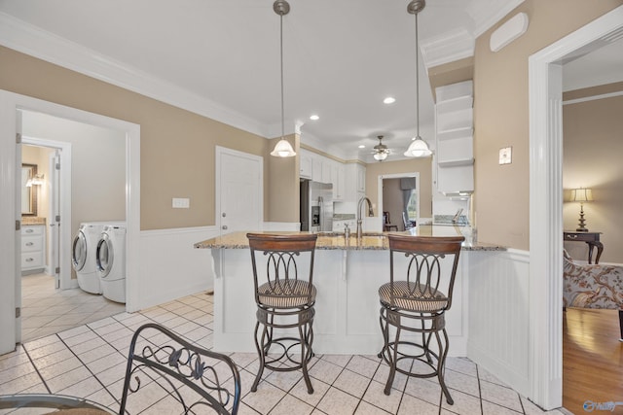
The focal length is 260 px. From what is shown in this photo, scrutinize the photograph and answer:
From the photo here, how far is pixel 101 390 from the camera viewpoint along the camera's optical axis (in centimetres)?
169

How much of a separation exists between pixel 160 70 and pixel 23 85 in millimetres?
1131

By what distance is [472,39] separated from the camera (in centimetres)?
224

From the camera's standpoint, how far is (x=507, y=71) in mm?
1839

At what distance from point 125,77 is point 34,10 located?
32.1 inches

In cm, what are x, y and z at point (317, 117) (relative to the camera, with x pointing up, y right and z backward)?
(149, 10, -433)

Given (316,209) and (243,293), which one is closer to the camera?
(243,293)

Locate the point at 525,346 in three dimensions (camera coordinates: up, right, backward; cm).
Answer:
(-88, 136, -168)

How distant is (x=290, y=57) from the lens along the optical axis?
8.75 feet

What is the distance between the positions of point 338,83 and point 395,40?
938mm

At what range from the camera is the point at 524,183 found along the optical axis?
1692mm

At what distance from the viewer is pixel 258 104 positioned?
12.6ft

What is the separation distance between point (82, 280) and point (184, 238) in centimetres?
164

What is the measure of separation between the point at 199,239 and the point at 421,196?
16.7 feet

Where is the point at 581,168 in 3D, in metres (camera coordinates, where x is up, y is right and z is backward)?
(0.50, 3.48, -3.40)

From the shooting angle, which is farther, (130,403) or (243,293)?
(243,293)

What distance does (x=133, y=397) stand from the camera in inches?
64.6

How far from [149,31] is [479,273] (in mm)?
3355

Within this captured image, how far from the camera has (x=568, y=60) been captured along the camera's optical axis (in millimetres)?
1540

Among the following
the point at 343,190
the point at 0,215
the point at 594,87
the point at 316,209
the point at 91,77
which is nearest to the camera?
the point at 0,215

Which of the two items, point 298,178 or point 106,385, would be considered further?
point 298,178

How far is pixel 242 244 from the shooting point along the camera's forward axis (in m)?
1.90

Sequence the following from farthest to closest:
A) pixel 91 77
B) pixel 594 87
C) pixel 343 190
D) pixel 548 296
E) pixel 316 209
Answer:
1. pixel 343 190
2. pixel 316 209
3. pixel 594 87
4. pixel 91 77
5. pixel 548 296
